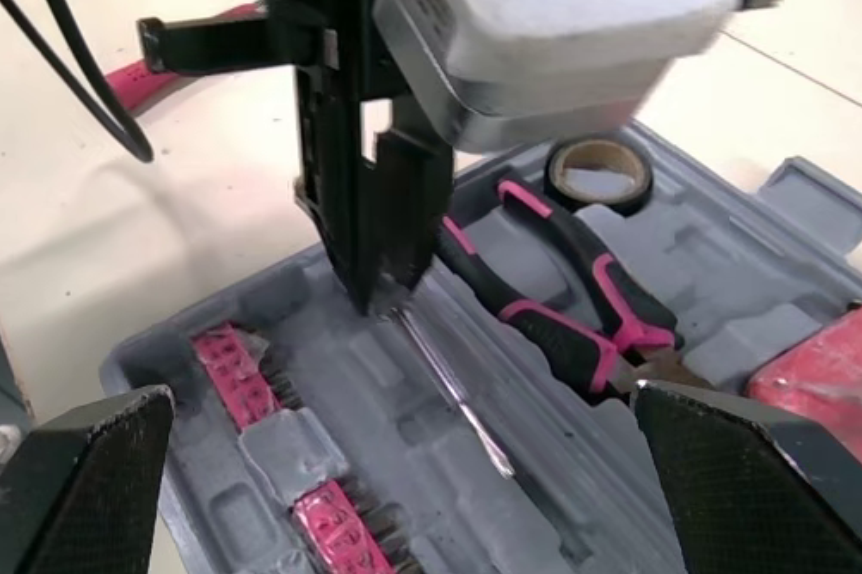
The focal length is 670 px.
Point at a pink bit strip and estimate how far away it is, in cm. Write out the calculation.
Location: (312, 514)
Edge pixels: (327, 573), (376, 541)
Size in pixels = √((376 − 327)² + (573 − 541)²) = 59 px
Physical size ≈ 1.7 cm
Distance from the camera = focal length × physical size ÷ size in pixels = 670 × 1.7 ÷ 59 = 19.3 cm
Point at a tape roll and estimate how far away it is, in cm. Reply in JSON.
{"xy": [597, 170], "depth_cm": 29.1}
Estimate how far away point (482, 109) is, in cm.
10.3
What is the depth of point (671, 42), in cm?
9.9
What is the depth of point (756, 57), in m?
0.34
